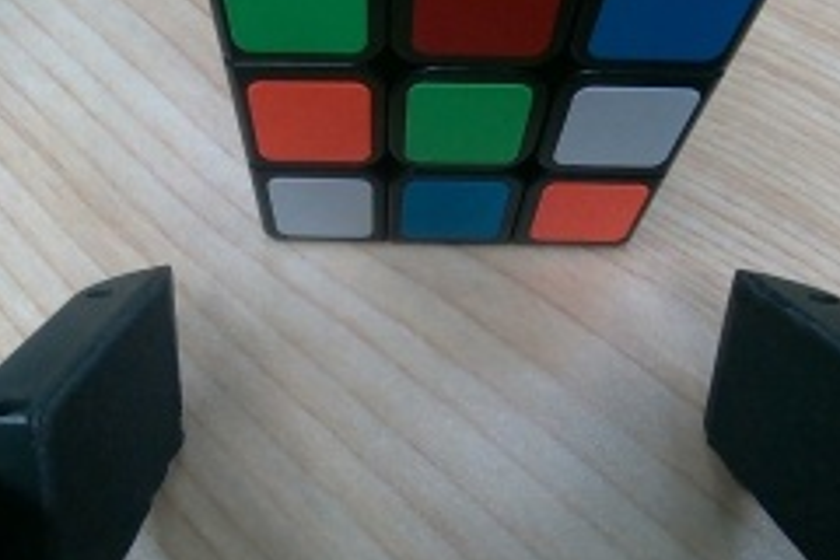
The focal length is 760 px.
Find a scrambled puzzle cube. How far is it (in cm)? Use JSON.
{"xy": [488, 15], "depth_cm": 7.0}
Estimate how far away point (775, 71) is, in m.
0.13
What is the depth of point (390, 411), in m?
0.10
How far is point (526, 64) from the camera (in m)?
0.07
